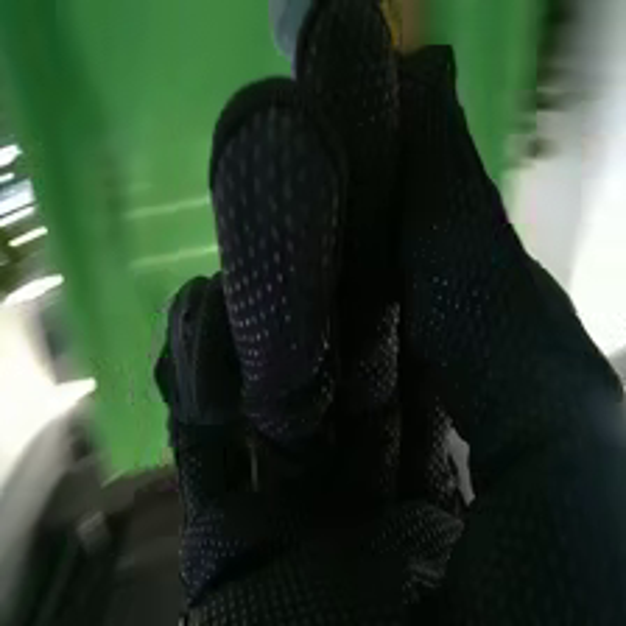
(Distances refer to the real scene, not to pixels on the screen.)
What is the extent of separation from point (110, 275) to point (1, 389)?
2186 mm

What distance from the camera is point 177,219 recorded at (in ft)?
3.969

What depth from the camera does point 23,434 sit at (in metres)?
2.665

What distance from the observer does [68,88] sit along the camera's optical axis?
1031 millimetres

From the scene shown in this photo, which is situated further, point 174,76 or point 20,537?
point 20,537

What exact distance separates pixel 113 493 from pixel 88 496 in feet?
0.631

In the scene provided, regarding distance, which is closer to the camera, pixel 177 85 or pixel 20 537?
pixel 177 85

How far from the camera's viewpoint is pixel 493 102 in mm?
1211

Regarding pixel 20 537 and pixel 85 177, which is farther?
pixel 20 537

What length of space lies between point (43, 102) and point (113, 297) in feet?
1.380

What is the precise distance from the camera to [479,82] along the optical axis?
120.3cm

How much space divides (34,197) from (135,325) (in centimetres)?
39.7

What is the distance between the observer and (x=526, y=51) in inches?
45.27

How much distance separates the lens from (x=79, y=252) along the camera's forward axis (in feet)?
3.781

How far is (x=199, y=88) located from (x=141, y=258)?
1.432 ft

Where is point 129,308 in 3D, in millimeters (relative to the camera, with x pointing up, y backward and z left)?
(4, -1255, 744)

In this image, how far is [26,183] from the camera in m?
1.041

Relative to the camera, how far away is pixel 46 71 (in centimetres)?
100.5

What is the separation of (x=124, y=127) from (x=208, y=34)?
0.344 m

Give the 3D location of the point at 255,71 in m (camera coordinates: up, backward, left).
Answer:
(0.489, -1.142, 0.219)

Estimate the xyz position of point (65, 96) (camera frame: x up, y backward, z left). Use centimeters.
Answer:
(39.8, -103.4, 82.7)
